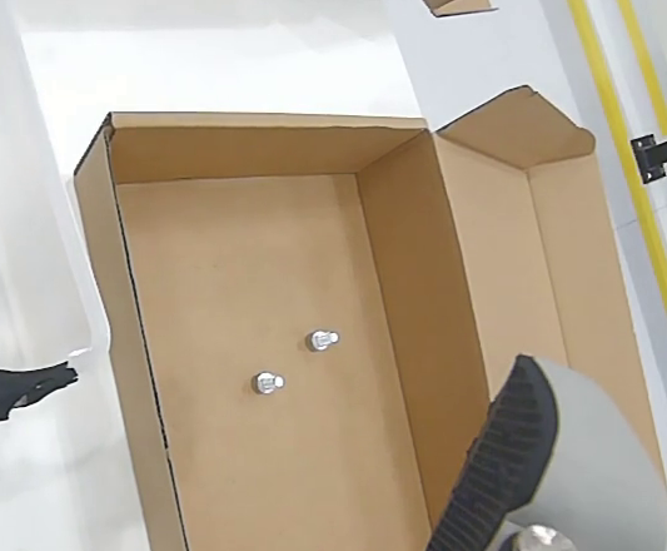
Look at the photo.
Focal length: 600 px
(1) Measured from the camera, is the spot at (x=641, y=68) farther than the spot at (x=277, y=332)? Answer yes or no.
Solution: yes
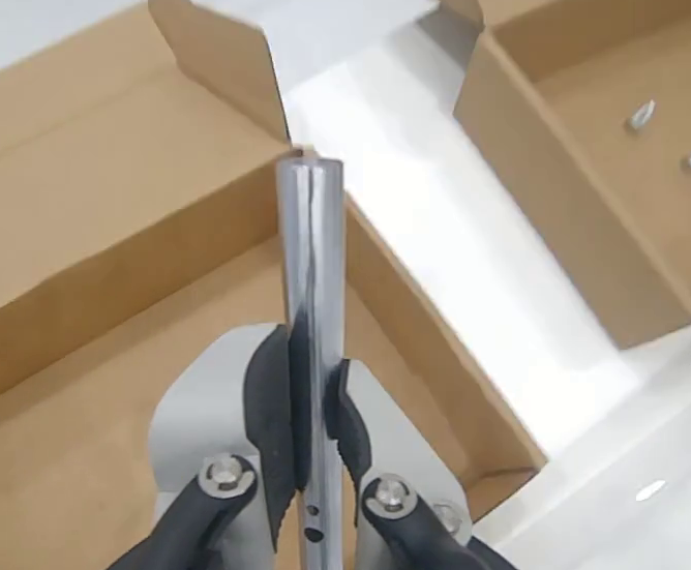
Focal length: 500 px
(2) Measured from the camera, is the grey metal rod located at (x=312, y=318) farther than the spot at (x=629, y=267)? Answer yes or no.
Solution: no
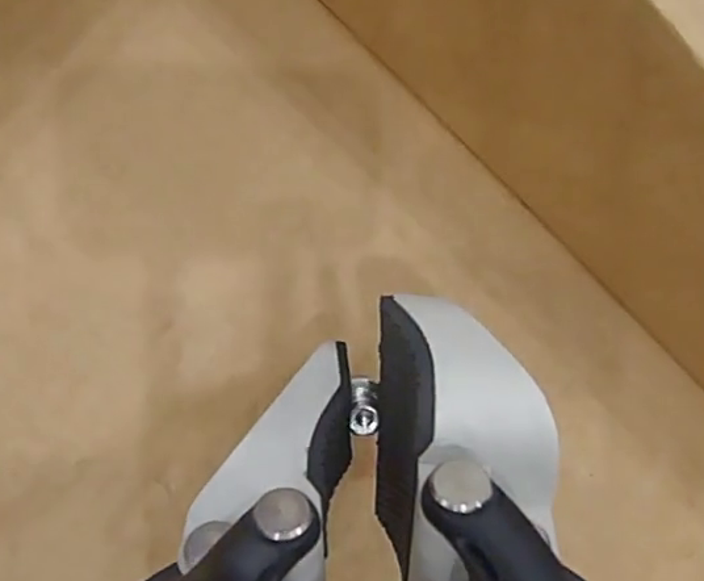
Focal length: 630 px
(3) Measured from the camera, is the spot at (x=506, y=57) farther than the spot at (x=543, y=493)? Answer yes or no.
Solution: yes
